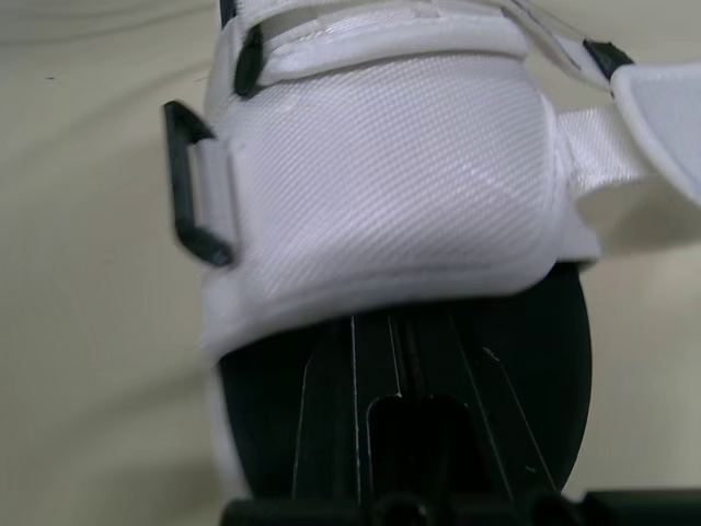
The camera's distance to the spot at pixel (249, 129) comes out to 8.2 centimeters.
Weighing the spot at pixel (698, 441) against the spot at pixel (362, 157) for camera distance, the nearer is the spot at pixel (362, 157).
In this image, the depth of the spot at pixel (347, 46) is roughly 8.2 centimeters.
